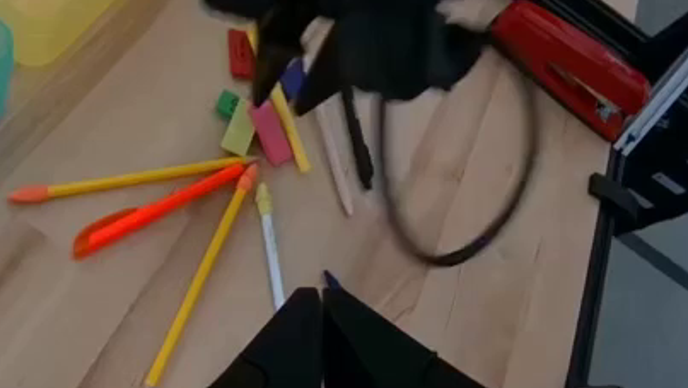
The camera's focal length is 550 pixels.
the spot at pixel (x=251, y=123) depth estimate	43.9 cm.
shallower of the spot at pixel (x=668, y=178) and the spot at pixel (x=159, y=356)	The spot at pixel (x=159, y=356).
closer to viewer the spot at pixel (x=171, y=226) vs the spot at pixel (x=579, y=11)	The spot at pixel (x=171, y=226).
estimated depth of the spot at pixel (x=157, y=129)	40.4 cm.
